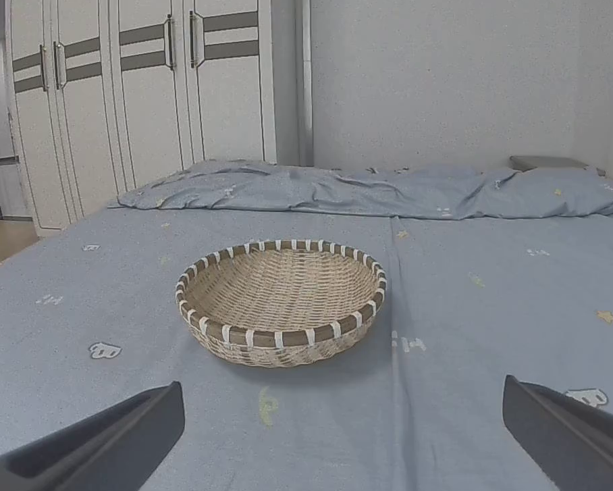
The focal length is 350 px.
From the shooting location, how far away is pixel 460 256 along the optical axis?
65.7cm

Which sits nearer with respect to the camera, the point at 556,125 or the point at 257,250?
the point at 257,250

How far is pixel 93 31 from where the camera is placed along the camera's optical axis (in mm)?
1348

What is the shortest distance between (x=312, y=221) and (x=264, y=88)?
77.0cm

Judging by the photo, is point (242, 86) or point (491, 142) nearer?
point (242, 86)

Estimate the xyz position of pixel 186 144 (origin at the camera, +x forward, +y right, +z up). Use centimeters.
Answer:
(150.6, -54.5, 44.7)

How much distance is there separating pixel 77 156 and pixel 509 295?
6.424 feet

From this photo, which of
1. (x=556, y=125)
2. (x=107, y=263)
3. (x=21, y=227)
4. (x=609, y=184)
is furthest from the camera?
(x=21, y=227)

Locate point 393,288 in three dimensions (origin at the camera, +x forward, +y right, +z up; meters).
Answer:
(0.563, 0.141, -0.072)

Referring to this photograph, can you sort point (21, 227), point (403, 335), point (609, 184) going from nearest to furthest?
point (403, 335)
point (609, 184)
point (21, 227)

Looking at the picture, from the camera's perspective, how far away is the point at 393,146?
1.84 metres

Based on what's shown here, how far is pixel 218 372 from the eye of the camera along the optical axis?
41.2cm

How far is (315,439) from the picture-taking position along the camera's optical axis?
31.8 cm

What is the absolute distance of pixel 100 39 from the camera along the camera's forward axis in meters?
1.36

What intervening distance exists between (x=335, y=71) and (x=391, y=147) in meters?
0.52

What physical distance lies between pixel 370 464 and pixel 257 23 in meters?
1.48

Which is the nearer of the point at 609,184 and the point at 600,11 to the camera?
the point at 609,184

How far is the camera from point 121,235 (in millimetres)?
855

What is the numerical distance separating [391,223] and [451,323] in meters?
0.41

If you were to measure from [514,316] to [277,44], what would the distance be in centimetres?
140.9

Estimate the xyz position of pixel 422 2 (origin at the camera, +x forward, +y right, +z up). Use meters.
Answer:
(1.516, 0.588, 1.275)

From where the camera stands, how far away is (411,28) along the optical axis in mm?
1582

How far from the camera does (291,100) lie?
1.68 m
